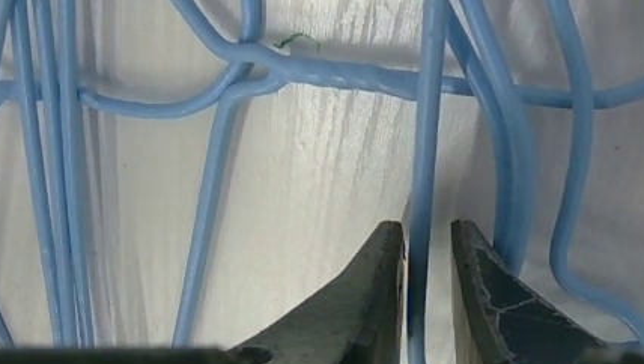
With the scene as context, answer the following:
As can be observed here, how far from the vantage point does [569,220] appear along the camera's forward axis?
13.3 centimetres

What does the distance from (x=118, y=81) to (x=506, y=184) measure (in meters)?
0.097

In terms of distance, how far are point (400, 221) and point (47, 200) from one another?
104mm

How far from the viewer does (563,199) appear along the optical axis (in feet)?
0.432

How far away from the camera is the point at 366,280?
0.105 m

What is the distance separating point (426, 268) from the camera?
0.489 feet

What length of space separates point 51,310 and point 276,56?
12.1cm

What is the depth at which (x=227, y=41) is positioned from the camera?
5.85 inches

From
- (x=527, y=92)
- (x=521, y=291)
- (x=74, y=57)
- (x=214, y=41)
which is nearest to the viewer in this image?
(x=521, y=291)

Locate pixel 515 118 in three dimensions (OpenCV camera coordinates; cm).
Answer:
(3.9, -1.3, 12.6)

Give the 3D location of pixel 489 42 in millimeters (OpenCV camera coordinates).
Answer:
(32, -27, 121)

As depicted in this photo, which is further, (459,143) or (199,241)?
(199,241)

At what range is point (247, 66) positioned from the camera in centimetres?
15.1

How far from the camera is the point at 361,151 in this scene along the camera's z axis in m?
0.148

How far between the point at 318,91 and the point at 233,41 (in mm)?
22

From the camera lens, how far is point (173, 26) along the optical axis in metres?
0.154

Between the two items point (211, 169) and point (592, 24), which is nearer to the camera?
point (592, 24)

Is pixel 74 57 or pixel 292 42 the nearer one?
pixel 292 42

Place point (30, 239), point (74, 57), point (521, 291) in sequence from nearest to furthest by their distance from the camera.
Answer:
point (521, 291)
point (74, 57)
point (30, 239)

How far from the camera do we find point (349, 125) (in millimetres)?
147

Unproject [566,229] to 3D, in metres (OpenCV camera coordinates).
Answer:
(0.052, 0.010, 0.134)

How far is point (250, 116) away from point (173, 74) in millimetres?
21

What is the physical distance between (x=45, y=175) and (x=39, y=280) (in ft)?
0.133
